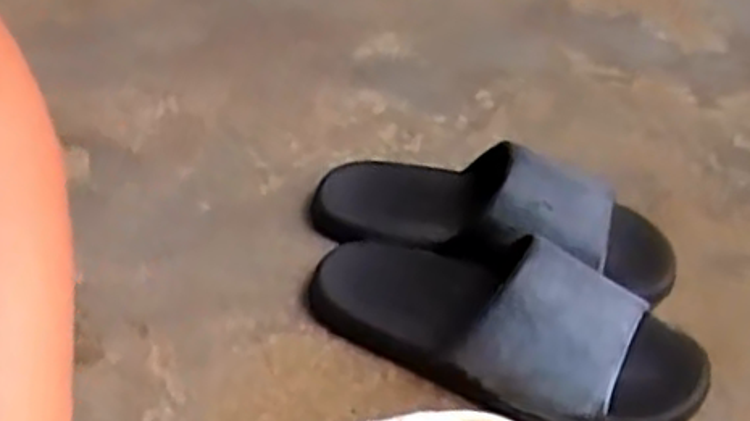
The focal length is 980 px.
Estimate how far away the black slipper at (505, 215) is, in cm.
72.4
